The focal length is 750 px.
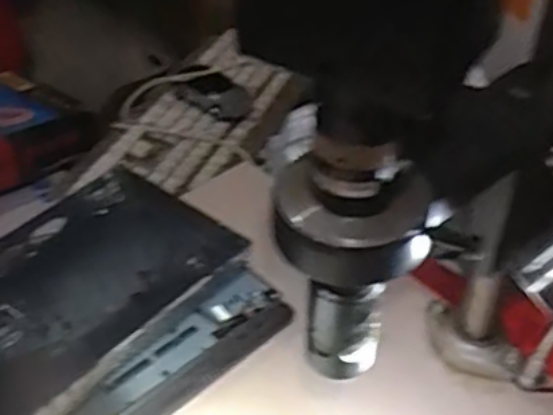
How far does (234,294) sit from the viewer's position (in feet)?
1.630

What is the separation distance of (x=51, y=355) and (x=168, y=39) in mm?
973

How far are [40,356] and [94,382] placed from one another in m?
0.048

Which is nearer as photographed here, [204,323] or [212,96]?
[204,323]

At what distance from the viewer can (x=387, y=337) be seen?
503mm

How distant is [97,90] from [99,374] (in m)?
0.907

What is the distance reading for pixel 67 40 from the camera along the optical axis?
1.226m

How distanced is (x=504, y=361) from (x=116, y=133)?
0.525 m

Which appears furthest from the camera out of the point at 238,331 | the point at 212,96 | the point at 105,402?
the point at 212,96

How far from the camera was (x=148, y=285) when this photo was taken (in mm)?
494

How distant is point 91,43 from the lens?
4.108 ft

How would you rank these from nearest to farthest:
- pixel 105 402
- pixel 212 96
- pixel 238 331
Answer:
pixel 105 402 → pixel 238 331 → pixel 212 96

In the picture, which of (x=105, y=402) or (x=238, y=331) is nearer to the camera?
(x=105, y=402)

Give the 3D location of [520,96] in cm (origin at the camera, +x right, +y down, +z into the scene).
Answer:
(10.8, -4.9, 33.9)

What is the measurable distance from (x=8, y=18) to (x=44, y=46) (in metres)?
0.134

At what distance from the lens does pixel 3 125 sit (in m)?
0.780

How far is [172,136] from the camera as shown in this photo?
2.803ft

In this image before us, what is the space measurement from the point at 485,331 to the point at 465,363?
0.087 feet

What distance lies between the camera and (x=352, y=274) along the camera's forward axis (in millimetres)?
270

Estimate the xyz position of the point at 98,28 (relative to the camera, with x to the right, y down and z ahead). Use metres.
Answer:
(-0.300, -0.299, 1.264)

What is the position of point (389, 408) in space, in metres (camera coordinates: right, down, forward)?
(0.070, 0.125, 0.466)

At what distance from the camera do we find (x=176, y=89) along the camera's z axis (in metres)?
0.908
